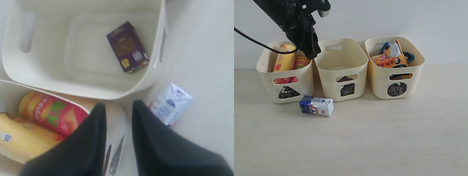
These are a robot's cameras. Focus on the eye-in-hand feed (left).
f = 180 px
the purple carton near (127, 47) maximum length	8.7 cm
the purple carton near (127, 47) width, estimated	5.1 cm
